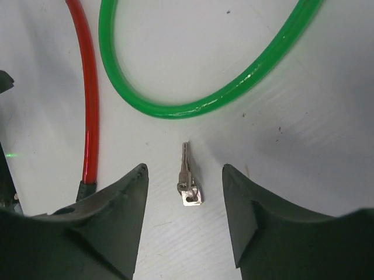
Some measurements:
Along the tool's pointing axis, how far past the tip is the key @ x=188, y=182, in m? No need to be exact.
0.01
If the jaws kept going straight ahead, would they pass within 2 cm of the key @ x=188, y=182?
No.
